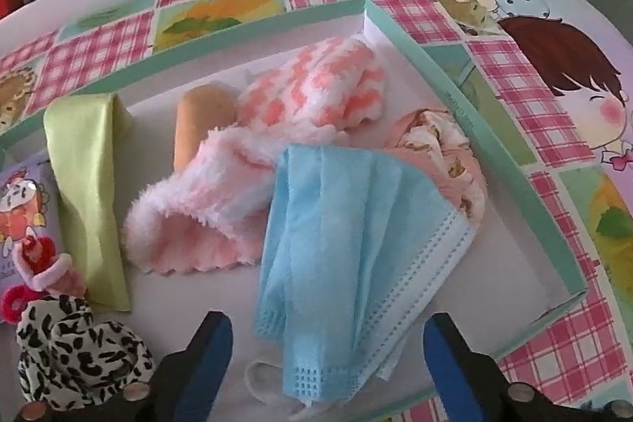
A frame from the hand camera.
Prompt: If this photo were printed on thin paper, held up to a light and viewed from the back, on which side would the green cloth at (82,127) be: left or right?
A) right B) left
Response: A)

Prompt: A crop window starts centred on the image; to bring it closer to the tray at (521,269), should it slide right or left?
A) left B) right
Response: B)

